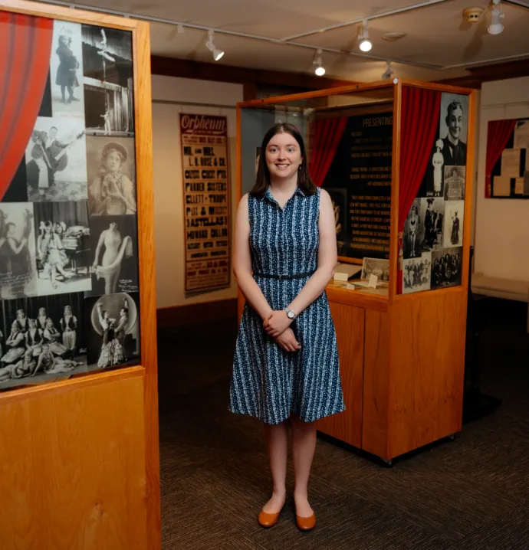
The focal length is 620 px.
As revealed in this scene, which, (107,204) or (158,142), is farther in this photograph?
(158,142)

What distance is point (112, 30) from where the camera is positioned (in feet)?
5.71

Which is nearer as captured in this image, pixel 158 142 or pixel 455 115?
pixel 455 115

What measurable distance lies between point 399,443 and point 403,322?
2.10ft

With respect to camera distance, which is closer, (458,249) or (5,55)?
(5,55)

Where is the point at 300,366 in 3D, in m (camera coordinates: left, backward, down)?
(-0.14, -2.47, 0.37)

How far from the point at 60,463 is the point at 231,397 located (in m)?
0.88

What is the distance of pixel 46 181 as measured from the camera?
1.70 meters

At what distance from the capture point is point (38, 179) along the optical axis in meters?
1.69

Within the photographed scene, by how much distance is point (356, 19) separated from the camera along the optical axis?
448 centimetres

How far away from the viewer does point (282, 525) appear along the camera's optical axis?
2.62 m

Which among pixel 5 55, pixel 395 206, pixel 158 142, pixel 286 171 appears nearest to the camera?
pixel 5 55

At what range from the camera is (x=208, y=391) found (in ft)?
14.4

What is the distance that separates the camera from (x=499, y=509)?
275cm

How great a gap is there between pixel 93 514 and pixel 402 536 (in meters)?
1.32

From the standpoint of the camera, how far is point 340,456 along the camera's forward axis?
330 cm

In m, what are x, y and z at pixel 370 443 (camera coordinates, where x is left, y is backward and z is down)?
(-0.56, -3.24, 0.88)

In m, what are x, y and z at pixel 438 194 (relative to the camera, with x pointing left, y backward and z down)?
(-0.91, -3.22, -0.42)

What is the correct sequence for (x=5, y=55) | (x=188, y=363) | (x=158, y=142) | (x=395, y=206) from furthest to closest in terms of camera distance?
(x=158, y=142) > (x=188, y=363) > (x=395, y=206) > (x=5, y=55)

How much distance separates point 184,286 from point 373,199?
3292mm

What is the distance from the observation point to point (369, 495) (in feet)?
9.46

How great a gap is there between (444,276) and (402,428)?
0.84m

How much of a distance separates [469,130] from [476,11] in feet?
4.56
